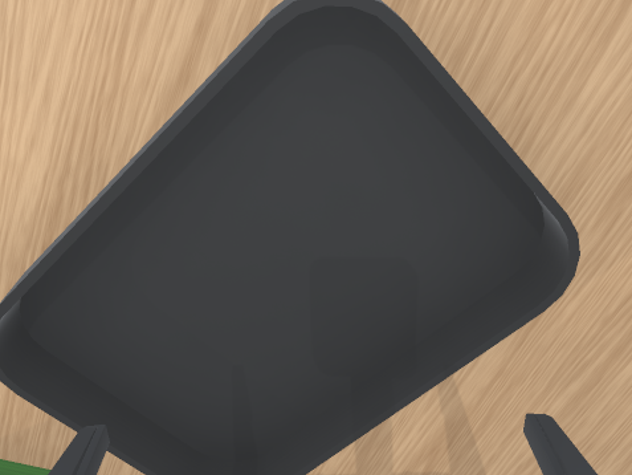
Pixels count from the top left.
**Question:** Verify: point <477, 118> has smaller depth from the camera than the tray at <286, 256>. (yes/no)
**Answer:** yes

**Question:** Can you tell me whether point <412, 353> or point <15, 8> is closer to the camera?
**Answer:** point <15, 8>

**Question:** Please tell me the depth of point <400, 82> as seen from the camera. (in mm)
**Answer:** 199 mm

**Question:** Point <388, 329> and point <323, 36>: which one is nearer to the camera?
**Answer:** point <323, 36>

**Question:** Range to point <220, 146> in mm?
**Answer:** 208 mm

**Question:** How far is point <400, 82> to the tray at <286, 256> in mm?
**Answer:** 78 mm

